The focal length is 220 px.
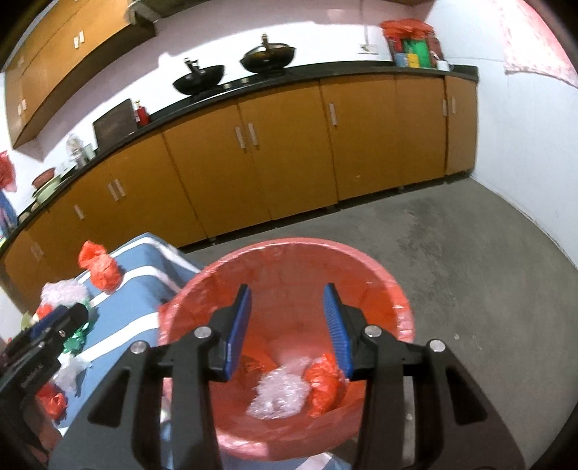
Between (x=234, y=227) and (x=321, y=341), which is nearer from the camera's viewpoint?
(x=321, y=341)

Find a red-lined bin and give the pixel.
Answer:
[289,260]

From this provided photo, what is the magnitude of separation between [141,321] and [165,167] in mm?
911

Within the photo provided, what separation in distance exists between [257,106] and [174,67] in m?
0.873

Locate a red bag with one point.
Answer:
(323,379)

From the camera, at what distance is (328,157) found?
1.027m

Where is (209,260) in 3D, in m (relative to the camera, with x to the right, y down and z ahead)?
(-0.427, 0.130, 1.153)

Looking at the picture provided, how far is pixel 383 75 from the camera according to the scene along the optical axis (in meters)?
0.794

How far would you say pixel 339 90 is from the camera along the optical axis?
0.837 m

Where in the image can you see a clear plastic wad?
[278, 392]

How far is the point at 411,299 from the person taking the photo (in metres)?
0.688

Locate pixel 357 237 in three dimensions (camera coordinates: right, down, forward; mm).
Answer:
(333, 8, 1029)

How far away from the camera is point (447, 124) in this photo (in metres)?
0.944

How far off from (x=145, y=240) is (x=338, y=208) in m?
1.040

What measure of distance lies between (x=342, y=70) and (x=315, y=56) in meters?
0.600

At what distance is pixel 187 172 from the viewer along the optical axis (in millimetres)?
963

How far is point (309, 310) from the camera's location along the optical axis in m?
0.364

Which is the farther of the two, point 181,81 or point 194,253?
point 194,253

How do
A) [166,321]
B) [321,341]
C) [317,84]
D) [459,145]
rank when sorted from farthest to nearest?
[459,145]
[317,84]
[321,341]
[166,321]

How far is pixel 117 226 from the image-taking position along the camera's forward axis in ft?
3.409
